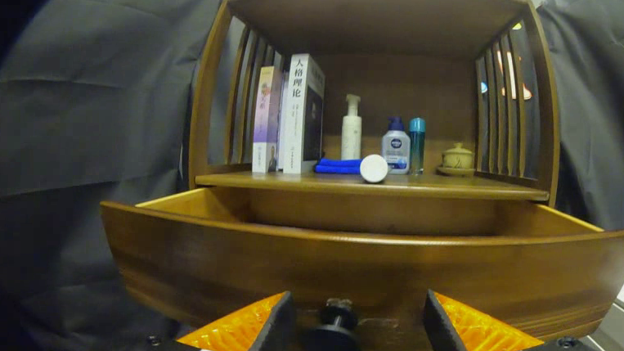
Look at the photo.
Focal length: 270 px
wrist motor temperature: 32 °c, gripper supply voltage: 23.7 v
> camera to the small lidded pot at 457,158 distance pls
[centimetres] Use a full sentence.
From where the picture was taken, the small lidded pot at 457,158 is about 50.0 centimeters away.
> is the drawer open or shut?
it's open
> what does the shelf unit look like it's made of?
brown wood
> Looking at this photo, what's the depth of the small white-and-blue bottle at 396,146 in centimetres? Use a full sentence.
As far as I can tell, the small white-and-blue bottle at 396,146 is 53.4 centimeters from the camera.
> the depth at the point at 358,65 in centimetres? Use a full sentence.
From the lens, the point at 358,65 is about 66.4 centimeters away.
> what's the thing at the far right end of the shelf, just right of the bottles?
it's a small lidded pot sitting on a saucer.
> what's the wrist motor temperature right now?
32 °c
